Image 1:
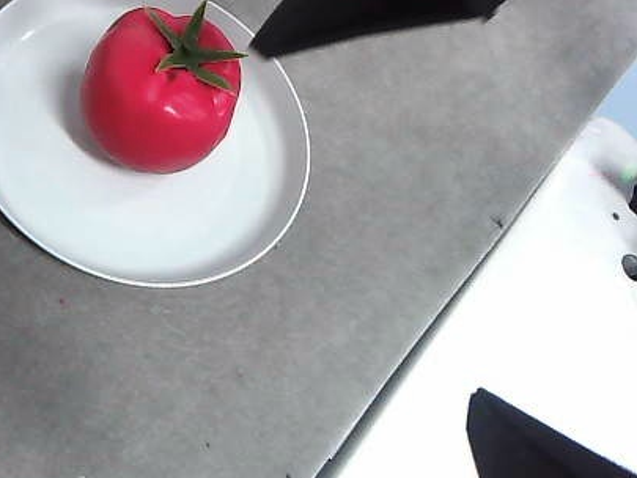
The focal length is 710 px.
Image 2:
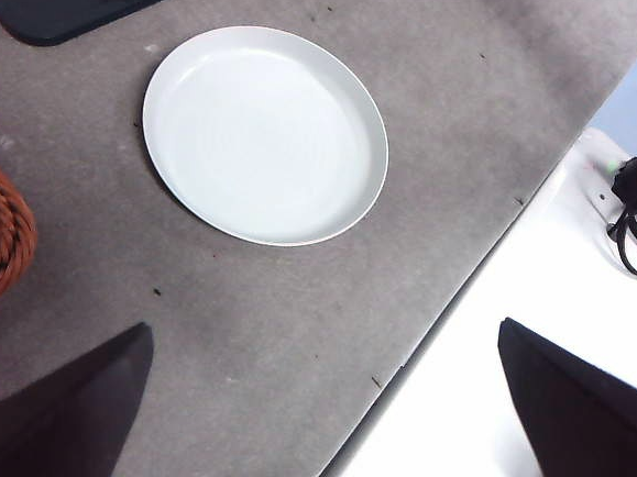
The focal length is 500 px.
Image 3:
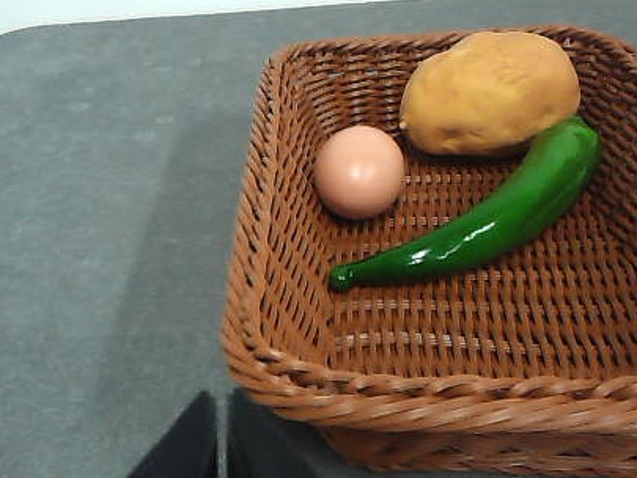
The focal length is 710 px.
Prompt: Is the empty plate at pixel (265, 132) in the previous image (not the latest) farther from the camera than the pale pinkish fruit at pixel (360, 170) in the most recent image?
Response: Yes

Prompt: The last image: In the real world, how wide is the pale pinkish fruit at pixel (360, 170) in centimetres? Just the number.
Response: 4.4

